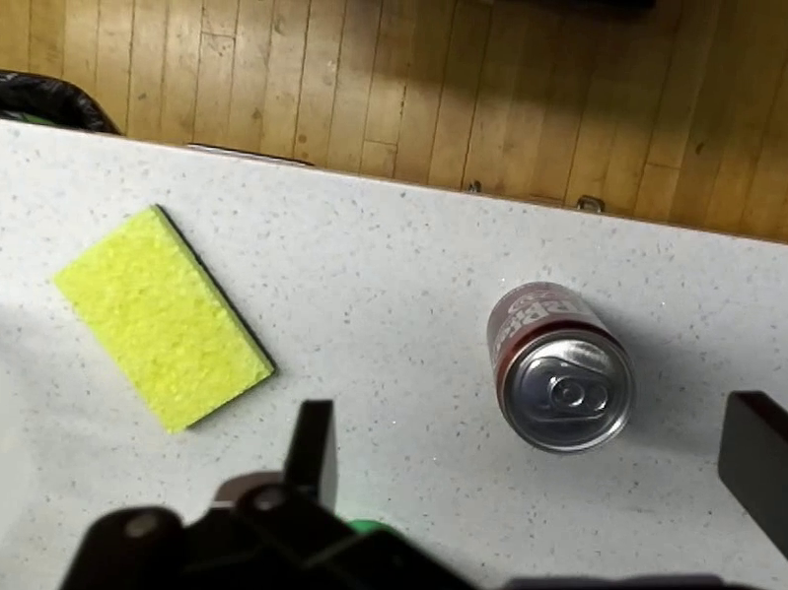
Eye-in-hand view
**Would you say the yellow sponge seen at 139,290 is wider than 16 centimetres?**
No.

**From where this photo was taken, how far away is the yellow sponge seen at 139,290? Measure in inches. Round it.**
15 inches.

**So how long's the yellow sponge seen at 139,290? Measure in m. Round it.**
0.11 metres.

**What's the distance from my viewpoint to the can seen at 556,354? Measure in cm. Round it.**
29 centimetres.

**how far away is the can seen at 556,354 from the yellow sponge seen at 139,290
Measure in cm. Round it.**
23 centimetres.

